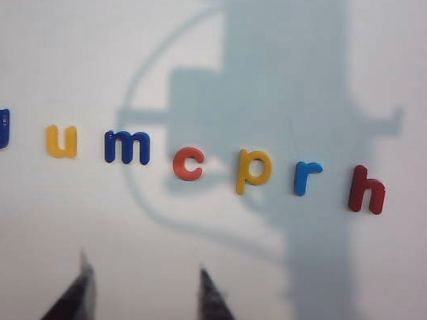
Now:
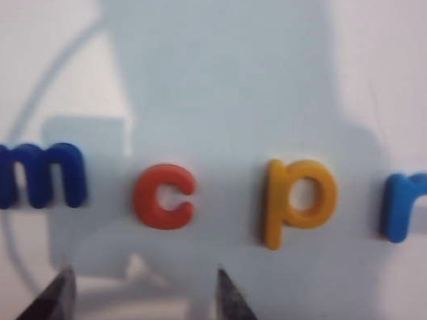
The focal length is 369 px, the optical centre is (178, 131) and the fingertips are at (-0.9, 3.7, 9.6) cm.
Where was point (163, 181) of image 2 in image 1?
[188, 156]
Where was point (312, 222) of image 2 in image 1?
[259, 182]
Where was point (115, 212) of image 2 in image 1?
[163, 169]
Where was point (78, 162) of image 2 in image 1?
[148, 143]
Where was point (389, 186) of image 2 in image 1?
[297, 167]
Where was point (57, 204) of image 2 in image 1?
[135, 163]
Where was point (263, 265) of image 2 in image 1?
[234, 203]
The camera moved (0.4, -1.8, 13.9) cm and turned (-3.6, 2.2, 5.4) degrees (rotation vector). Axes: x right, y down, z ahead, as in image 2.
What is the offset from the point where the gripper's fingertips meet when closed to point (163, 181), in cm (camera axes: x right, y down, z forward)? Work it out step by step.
In image 1: (188, 156)
Lens distortion: small
Without the rotation = (188, 156) rotated by (3.6, -2.2, -5.4) degrees = (175, 132)
Parallax in y = 132 - 181 = -49 px
Pixels from centre = 132 - 131 = 1 px
Depth = (focal length * move down - pixels from centre * move ahead) / parallax = (369 * (-1.8) - 1 * 13.9) / (-49) = (-664.2 - 13.9) / (-49) = -678.1 / (-49) = 13.8 cm
Right of the camera = (x - centre x) * depth / focal length = (163 - 178) * 13.8 / 369 = -0.6 cm
Down from the camera = (y - centre y) * depth / focal length = (181 - 131) * 13.8 / 369 = 1.9 cm
From the fingertips = (right, down, depth) - fingertips = (-0.6, 1.9, 13.8) - (-0.9, 3.7, 9.6) = (0.3, -1.8, 4.2) cm
Between the fingers? no
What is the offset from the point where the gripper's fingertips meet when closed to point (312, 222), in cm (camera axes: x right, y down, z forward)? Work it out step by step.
In image 1: (259, 182)
Lens distortion: small
Without the rotation = (259, 182) rotated by (3.6, -2.2, -5.4) degrees = (247, 151)
Parallax in y = 151 - 222 = -71 px
Pixels from centre = 151 - 131 = 20 px
Depth = (focal length * move down - pixels from centre * move ahead) / parallax = (369 * (-1.8) - 20 * 13.9) / (-71) = (-664.2 - 278) / (-71) = -942.2 / (-71) = 13.3 cm
Right of the camera = (x - centre x) * depth / focal length = (312 - 178) * 13.3 / 369 = 4.8 cm
Down from the camera = (y - centre y) * depth / focal length = (222 - 131) * 13.3 / 369 = 3.3 cm
From the fingertips = (right, down, depth) - fingertips = (4.8, 3.3, 13.3) - (-0.9, 3.7, 9.6) = (5.7, -0.4, 3.7) cm
Between the fingers? no
